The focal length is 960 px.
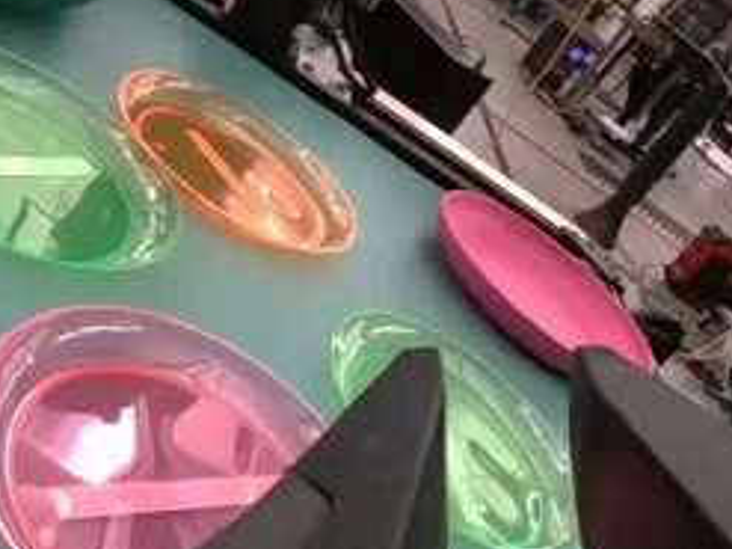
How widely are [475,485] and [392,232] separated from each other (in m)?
0.248

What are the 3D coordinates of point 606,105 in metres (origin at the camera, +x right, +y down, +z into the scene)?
(1.114, -0.785, 4.395)

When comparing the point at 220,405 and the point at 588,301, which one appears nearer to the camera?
the point at 220,405

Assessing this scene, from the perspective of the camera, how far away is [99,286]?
0.402 meters

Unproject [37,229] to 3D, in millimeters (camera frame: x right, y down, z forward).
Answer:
(-136, -19, 403)

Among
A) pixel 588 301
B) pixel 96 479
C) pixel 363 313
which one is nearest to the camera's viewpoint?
pixel 96 479

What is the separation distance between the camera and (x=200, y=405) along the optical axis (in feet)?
1.246

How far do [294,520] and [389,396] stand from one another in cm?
2.5

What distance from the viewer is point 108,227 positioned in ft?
1.432

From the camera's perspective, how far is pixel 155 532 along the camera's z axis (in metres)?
0.313

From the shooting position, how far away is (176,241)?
0.464 meters

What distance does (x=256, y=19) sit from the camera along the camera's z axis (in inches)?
29.33

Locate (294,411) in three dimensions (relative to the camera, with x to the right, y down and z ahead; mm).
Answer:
(-30, 57, 411)

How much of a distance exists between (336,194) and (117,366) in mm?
269

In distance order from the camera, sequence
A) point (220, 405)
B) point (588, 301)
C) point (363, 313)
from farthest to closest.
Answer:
point (588, 301) > point (363, 313) > point (220, 405)

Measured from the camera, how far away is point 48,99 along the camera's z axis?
49.6 centimetres

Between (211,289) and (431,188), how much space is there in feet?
1.223

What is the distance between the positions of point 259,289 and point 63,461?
0.600 feet

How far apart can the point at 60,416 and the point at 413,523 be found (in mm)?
279

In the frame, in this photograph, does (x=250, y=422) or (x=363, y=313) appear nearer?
(x=250, y=422)

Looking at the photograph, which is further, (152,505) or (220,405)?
(220,405)

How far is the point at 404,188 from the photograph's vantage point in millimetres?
752

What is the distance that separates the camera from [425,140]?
851mm
